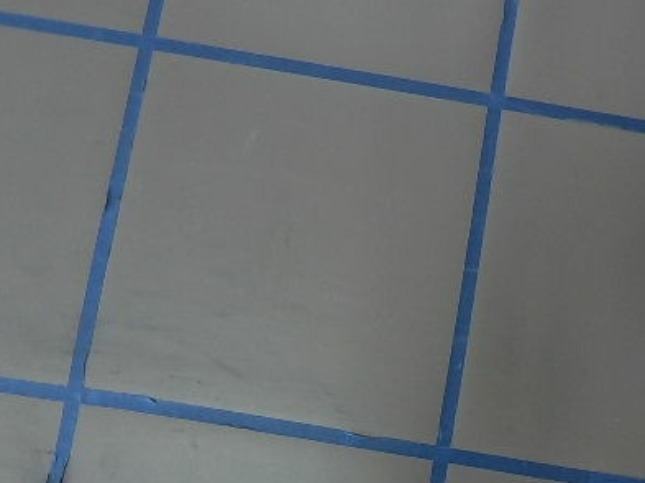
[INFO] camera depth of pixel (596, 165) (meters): 0.504
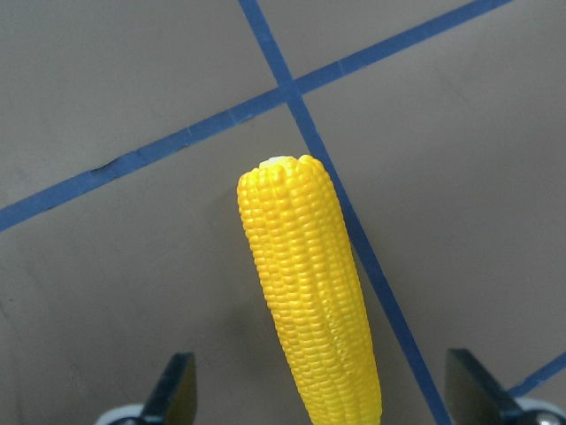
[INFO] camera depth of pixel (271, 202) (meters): 0.195
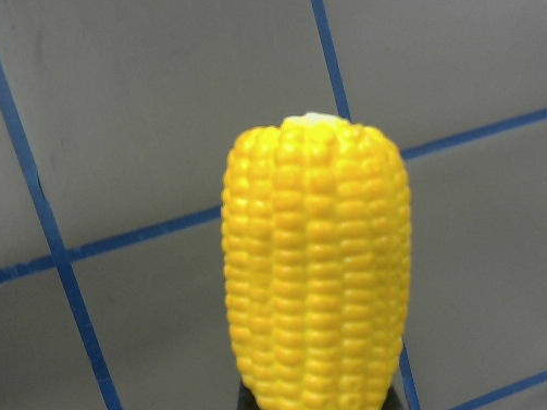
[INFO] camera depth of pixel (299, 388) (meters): 0.121
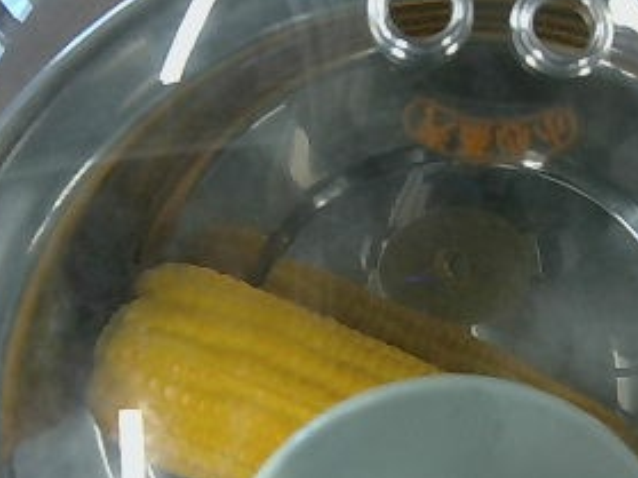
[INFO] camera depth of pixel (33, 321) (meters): 0.234
